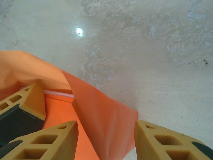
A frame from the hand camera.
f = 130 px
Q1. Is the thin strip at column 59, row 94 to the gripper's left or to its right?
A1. left

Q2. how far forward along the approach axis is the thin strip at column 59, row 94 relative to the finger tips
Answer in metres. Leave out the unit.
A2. 0.054

